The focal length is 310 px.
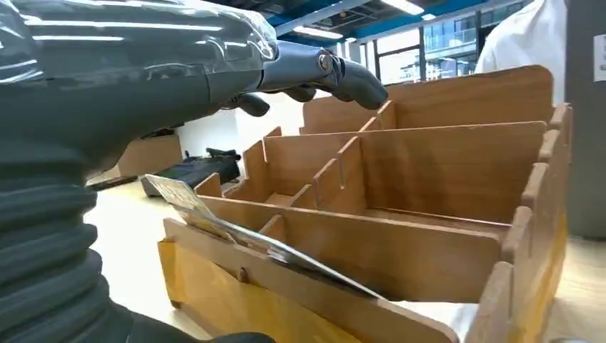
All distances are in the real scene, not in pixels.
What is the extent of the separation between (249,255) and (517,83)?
17.6 centimetres

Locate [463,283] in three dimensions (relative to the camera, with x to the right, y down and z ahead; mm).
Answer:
(55, 39, 107)

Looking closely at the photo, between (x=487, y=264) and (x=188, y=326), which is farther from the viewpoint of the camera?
(x=188, y=326)

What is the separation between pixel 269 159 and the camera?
0.894ft

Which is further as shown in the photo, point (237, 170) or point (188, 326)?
point (237, 170)

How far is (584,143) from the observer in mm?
219

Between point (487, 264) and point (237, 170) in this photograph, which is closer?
point (487, 264)

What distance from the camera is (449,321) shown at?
0.087 meters

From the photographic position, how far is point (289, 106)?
2.086 ft

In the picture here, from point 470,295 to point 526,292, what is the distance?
0.020 metres

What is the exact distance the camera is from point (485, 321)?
0.252ft

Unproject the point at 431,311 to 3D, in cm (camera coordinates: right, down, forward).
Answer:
(3.7, 4.2, 9.2)

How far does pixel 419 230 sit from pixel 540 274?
0.060 metres

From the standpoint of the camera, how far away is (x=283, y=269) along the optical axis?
0.122 m

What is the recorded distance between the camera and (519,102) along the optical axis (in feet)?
0.579

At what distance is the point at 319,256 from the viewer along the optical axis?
0.484ft

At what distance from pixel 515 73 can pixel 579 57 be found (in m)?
0.070
